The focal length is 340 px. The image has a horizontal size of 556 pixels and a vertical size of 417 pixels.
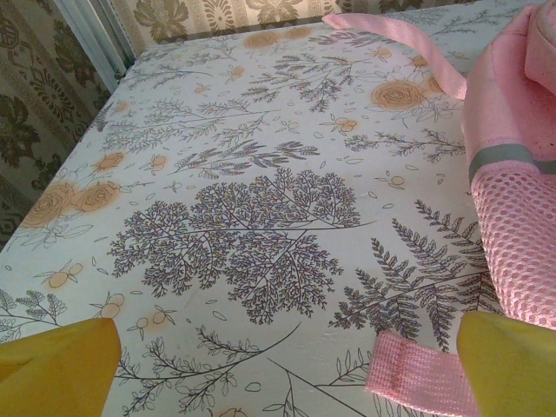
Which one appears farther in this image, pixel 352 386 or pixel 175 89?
pixel 175 89

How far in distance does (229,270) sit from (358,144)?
12.4cm

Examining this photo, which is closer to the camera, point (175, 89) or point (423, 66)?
point (423, 66)

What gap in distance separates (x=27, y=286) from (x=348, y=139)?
229 mm

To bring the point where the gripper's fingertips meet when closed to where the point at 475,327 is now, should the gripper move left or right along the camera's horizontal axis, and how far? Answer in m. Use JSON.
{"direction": "right", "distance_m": 0.048}

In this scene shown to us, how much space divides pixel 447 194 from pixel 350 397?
12.5 centimetres

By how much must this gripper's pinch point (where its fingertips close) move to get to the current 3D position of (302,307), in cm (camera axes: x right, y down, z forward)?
(0.9, 1.5, 7.4)

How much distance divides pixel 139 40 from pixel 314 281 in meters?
0.416

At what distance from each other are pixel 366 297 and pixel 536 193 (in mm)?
85

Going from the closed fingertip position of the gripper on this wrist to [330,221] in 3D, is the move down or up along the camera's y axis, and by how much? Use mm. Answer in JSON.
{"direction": "up", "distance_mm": 27}

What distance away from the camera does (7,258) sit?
22.3cm

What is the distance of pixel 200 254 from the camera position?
0.652 feet

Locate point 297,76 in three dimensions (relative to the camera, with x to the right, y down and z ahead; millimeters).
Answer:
(15, -120, 307)

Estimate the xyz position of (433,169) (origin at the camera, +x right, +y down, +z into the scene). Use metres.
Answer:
(0.095, -0.024, 0.210)

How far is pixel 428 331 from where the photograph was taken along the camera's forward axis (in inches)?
5.93

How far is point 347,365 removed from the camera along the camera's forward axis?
147mm

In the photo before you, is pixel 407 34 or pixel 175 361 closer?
pixel 175 361

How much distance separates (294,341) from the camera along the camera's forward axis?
158 mm

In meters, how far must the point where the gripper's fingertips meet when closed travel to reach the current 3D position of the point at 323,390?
0.067

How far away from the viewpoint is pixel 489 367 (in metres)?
0.080

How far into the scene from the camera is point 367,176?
0.216 meters

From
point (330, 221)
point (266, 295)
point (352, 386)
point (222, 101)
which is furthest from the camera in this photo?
point (222, 101)

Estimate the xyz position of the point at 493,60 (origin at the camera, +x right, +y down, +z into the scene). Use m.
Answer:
(0.115, -0.081, 0.182)

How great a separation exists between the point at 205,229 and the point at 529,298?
0.164m

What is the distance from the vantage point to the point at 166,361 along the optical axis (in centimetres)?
16.1

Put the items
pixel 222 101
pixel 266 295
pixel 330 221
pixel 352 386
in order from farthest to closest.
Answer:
pixel 222 101 > pixel 330 221 > pixel 266 295 > pixel 352 386

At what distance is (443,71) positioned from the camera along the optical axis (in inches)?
9.82
